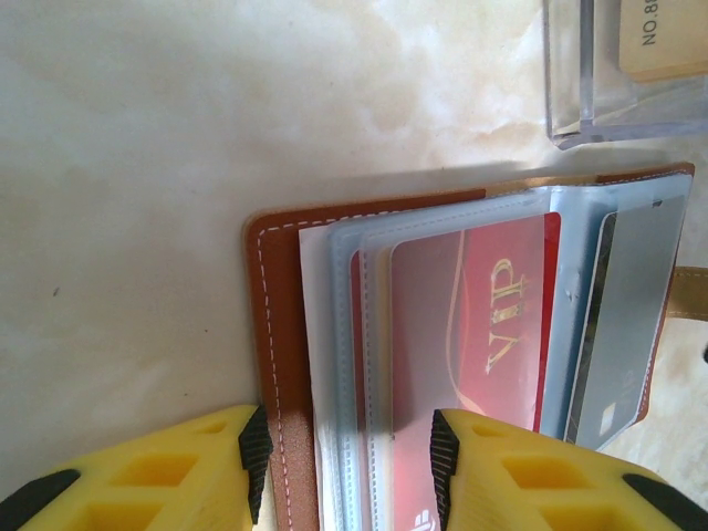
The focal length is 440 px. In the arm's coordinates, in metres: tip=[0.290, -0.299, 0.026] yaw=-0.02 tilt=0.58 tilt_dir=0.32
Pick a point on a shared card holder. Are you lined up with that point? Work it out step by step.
Shared card holder: pixel (271, 232)
Where the gripper would land: (350, 428)
Offset right in the picture ≈ -0.014 m
Offset up in the picture ≈ 0.042 m
Picture right, in the arm's axes = (cos(yaw), sin(yaw)) = (cos(-0.02), sin(-0.02)) = (1.000, -0.020)
Picture up, in the arm's axes = (-sin(yaw), cos(yaw)) = (0.020, 1.000)
Move = offset right × picture right + offset up × picture up = -0.014 × (1.000, -0.020) + 0.042 × (0.020, 1.000) = (-0.013, 0.042) m
Target = tip + move = (0.290, -0.299) + (-0.013, 0.042) = (0.277, -0.257) m
Distance to move = √((-0.013)² + 0.042²) = 0.044 m
Lined up (within 0.02 m)? 0.044 ≥ 0.02, so no
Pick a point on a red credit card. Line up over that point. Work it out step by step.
Red credit card: pixel (470, 290)
Where the gripper would land: (350, 428)
Offset right in the picture ≈ 0.030 m
Offset up in the picture ≈ 0.026 m
Picture right, in the arm's axes = (cos(yaw), sin(yaw)) = (cos(-0.02), sin(-0.02)) = (1.000, -0.020)
Picture up, in the arm's axes = (-sin(yaw), cos(yaw)) = (0.020, 1.000)
Move = offset right × picture right + offset up × picture up = 0.030 × (1.000, -0.020) + 0.026 × (0.020, 1.000) = (0.031, 0.025) m
Target = tip + move = (0.290, -0.299) + (0.031, 0.025) = (0.321, -0.274) m
Distance to move = √(0.031² + 0.025²) = 0.040 m
Lined up to begin with (within 0.02 m)? 0.040 ≥ 0.02, so no
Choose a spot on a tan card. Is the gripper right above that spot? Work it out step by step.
Tan card: pixel (662, 32)
Where the gripper would land: (350, 428)
Offset right in the picture ≈ 0.083 m
Offset up in the picture ≈ 0.086 m
Picture right, in the arm's axes = (cos(yaw), sin(yaw)) = (cos(-0.02), sin(-0.02)) = (1.000, -0.020)
Picture up, in the arm's axes = (-sin(yaw), cos(yaw)) = (0.020, 1.000)
Move = offset right × picture right + offset up × picture up = 0.083 × (1.000, -0.020) + 0.086 × (0.020, 1.000) = (0.085, 0.084) m
Target = tip + move = (0.290, -0.299) + (0.085, 0.084) = (0.375, -0.215) m
Distance to move = √(0.085² + 0.084²) = 0.120 m
Lined up (within 0.02 m)? 0.120 ≥ 0.02, so no
